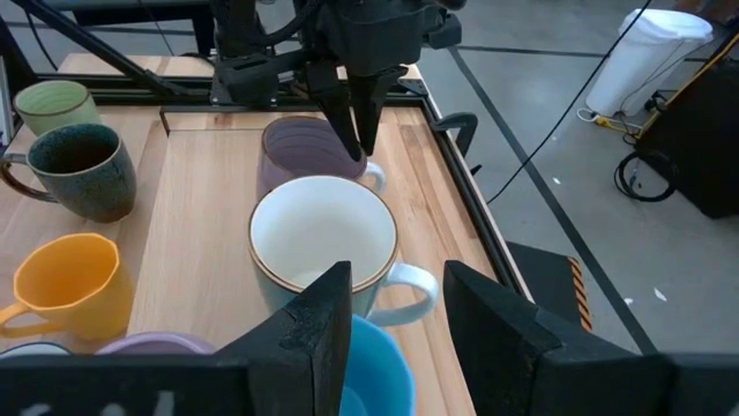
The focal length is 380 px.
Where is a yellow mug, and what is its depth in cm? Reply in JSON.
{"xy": [73, 288], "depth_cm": 42.5}
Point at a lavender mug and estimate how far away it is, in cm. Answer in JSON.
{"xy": [304, 151], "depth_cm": 33.4}
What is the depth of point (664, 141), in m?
2.022
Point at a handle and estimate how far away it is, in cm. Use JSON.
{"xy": [409, 275], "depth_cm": 24.2}
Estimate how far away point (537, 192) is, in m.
1.912
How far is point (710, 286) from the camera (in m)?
1.671
